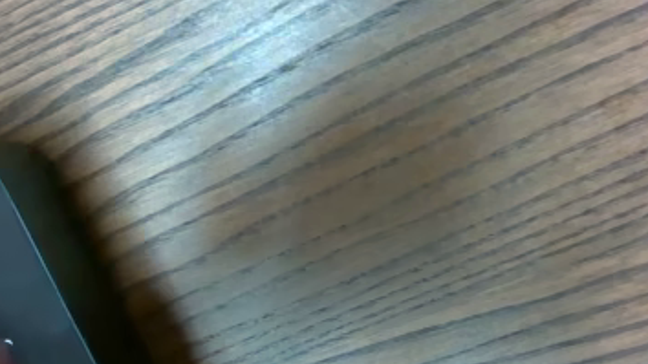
Give an estimate of the distance between point (440, 64) and point (489, 337). (in mm)
90 mm.
What depth would a depth sensor at the camera report for point (566, 125), in mm?
186 mm.
How far away does point (440, 64) sit from the point where this was shot, in mm?
183 mm.
What depth does the camera see point (562, 90) at, in mm?
184 mm.
distance from camera to point (11, 337), in mm?
198 mm.
